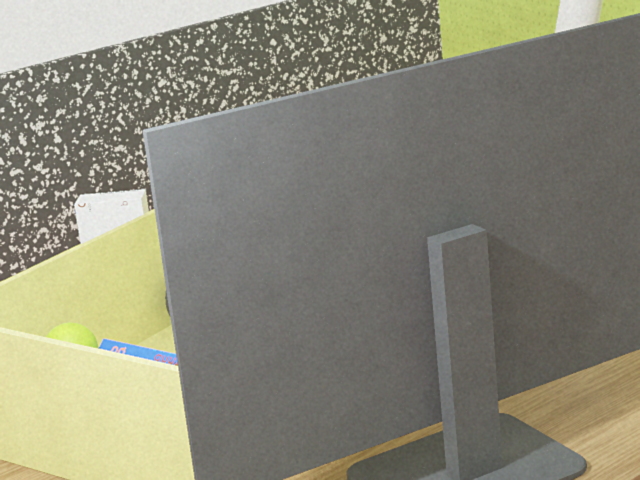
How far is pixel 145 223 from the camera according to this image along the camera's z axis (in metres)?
1.97

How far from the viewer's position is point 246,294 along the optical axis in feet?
4.51

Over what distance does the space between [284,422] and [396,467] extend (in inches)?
7.85

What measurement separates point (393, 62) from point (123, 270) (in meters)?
1.05

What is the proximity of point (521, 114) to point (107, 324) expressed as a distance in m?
0.71

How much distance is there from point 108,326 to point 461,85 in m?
0.70

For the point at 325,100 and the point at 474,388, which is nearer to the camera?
the point at 325,100

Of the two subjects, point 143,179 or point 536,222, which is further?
point 143,179

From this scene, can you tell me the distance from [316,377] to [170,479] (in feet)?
0.73

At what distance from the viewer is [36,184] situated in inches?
93.42

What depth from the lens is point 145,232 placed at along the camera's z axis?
6.478ft

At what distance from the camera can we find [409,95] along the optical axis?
4.627ft

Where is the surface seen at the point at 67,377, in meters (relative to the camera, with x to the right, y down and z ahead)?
(-0.275, 0.150, 1.588)

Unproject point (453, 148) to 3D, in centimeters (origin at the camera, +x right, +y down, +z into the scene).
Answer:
(13.3, -9.1, 145.2)

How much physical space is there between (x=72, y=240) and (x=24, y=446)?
0.80 m

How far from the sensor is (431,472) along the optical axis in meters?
1.56

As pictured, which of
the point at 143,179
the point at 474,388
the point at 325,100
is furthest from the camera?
the point at 143,179

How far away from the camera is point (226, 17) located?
2.56 meters

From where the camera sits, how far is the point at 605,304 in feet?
5.27

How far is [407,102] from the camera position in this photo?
1.41m

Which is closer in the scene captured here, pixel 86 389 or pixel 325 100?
pixel 325 100

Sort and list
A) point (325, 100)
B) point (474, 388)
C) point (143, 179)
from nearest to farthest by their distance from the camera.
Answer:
point (325, 100), point (474, 388), point (143, 179)

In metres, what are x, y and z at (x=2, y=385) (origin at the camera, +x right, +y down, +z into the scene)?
(-0.362, 0.166, 1.662)
